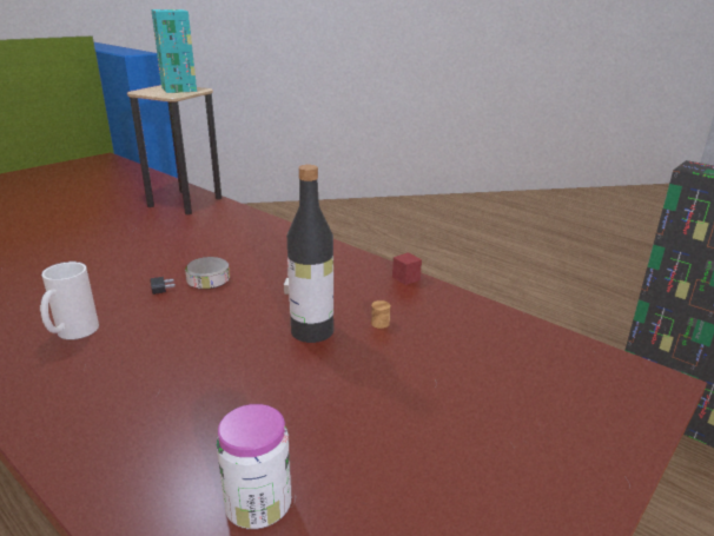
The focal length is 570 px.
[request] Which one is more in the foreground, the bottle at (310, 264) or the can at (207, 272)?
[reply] The bottle.
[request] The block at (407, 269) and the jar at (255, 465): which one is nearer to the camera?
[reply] The jar.
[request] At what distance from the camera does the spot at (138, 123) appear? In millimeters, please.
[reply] 1454 mm.
